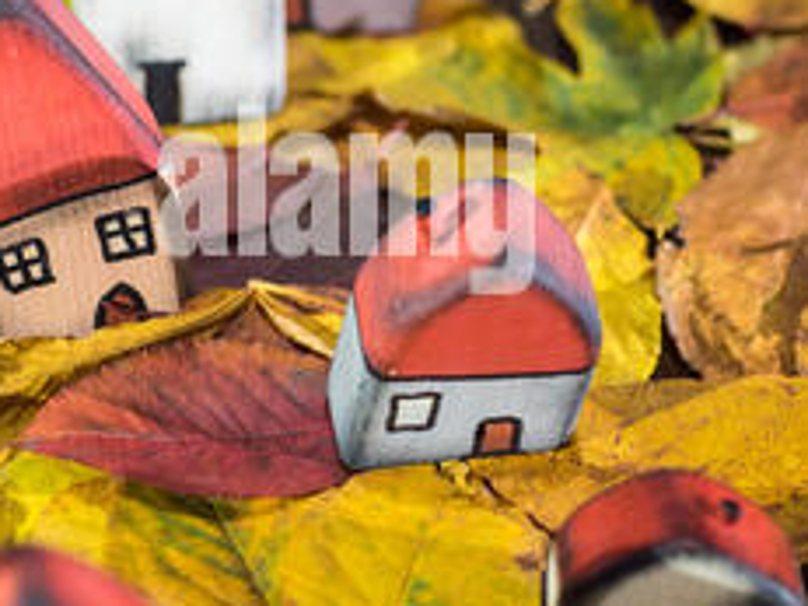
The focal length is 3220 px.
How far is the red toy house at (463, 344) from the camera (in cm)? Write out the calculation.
Edges: (467, 185), (467, 459)
Real span ≈ 4.8 cm
Span in the image = 459 − 185 = 274 px
Distance from the camera = focal length × real span / span in the image = 3220 × 4.8 / 274 = 56.4 cm
